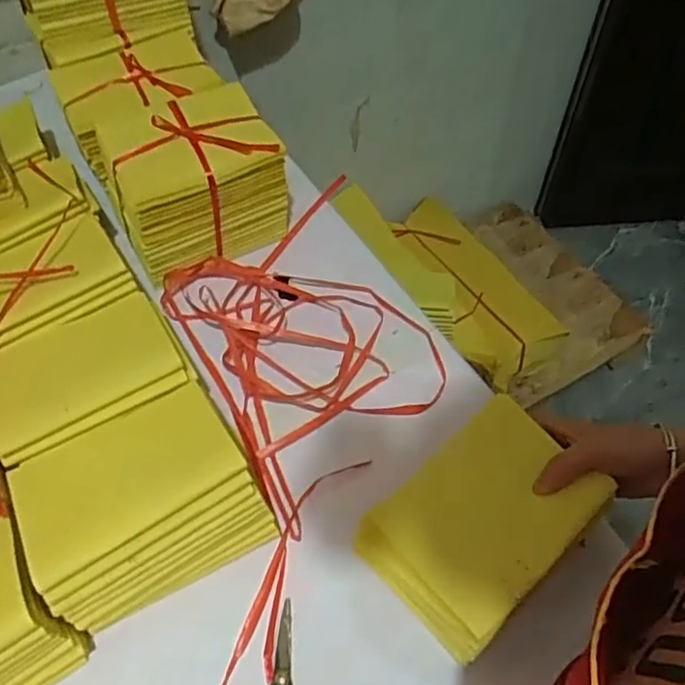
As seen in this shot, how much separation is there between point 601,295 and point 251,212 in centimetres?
134.4

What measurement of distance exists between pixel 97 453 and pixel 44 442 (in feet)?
0.154

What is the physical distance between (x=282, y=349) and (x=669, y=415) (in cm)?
141.4

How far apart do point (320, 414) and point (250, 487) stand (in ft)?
0.458

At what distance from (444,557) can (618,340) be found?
1.379m

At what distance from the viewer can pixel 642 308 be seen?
185.1cm

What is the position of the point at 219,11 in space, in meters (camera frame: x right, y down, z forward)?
(-0.184, -0.493, 0.968)

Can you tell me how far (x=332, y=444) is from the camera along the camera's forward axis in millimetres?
592

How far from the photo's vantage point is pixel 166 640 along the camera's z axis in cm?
51.0

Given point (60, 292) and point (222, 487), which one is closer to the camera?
point (222, 487)

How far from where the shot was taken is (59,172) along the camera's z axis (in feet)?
2.375

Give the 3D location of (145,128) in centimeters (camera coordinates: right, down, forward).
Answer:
(-20.1, -21.7, 65.9)

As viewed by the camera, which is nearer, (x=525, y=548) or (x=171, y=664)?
(x=525, y=548)

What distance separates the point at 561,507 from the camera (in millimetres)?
473

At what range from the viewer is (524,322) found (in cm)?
155.0

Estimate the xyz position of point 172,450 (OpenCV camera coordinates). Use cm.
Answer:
(-13.1, 8.3, 49.9)

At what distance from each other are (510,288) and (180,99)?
3.636 feet

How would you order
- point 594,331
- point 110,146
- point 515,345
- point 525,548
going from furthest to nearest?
1. point 594,331
2. point 515,345
3. point 110,146
4. point 525,548

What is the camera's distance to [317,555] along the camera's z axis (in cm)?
54.3

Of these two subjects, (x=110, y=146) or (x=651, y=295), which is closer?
(x=110, y=146)

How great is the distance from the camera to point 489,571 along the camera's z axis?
443 millimetres

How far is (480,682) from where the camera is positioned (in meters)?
0.478

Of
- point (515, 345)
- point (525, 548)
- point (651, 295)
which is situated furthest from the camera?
point (651, 295)
